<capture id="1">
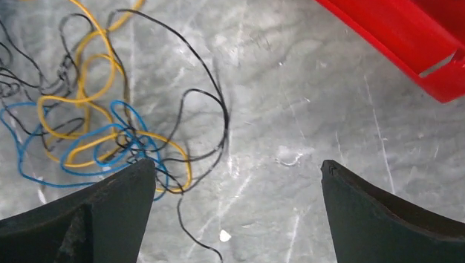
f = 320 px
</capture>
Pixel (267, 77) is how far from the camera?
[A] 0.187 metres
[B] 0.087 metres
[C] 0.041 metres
[A] 0.187 metres
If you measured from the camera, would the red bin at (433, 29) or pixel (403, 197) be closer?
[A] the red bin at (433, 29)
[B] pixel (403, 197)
[A] the red bin at (433, 29)
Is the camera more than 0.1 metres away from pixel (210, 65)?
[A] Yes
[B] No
[A] Yes
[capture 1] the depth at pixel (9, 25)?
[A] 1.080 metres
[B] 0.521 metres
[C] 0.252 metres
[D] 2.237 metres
[C] 0.252 metres
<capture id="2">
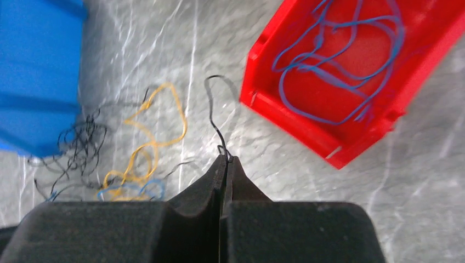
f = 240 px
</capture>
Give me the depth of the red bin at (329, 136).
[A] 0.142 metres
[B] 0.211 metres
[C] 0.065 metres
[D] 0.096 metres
[B] 0.211 metres
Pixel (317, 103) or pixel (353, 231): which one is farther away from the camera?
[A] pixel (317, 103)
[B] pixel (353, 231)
[A] pixel (317, 103)
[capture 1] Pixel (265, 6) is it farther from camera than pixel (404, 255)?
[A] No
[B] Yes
[B] Yes
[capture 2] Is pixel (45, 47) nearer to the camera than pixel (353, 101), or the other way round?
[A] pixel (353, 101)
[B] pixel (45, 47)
[A] pixel (353, 101)
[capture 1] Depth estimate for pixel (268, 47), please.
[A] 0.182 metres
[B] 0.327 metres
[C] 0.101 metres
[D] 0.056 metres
[A] 0.182 metres
